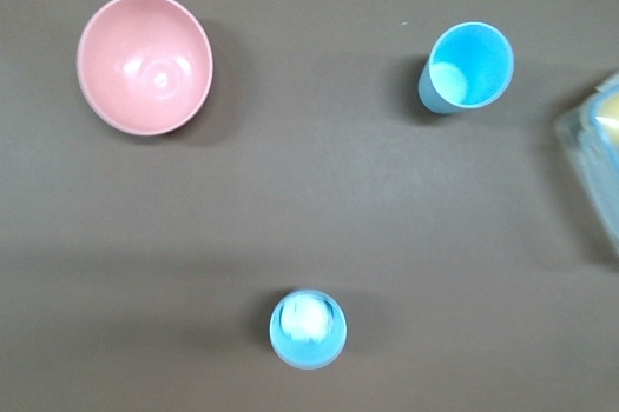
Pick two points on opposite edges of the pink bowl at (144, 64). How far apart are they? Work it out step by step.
Real size: about 13.5 cm
Opposite edges: (77, 64), (212, 64)
Apparent size = 212 - 77 = 135 px
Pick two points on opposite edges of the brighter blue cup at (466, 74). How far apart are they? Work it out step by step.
Real size: about 8.4 cm
Opposite edges: (466, 22), (466, 108)
Apparent size = 108 - 22 = 86 px
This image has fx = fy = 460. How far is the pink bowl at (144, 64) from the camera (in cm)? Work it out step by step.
Depth = focal length * real size / apparent size = 460 * 13.5 / 135 = 46.0 cm
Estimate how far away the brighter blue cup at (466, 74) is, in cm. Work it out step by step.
Depth = focal length * real size / apparent size = 460 * 8.4 / 86 = 44.9 cm
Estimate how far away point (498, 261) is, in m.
0.516
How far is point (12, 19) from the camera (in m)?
0.482
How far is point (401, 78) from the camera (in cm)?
48.7
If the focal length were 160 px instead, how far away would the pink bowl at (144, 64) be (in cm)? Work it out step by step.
Depth = focal length * real size / apparent size = 160 * 13.5 / 135 = 16.0 cm
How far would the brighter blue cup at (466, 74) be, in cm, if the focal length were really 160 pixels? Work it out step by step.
Depth = focal length * real size / apparent size = 160 * 8.4 / 86 = 15.6 cm
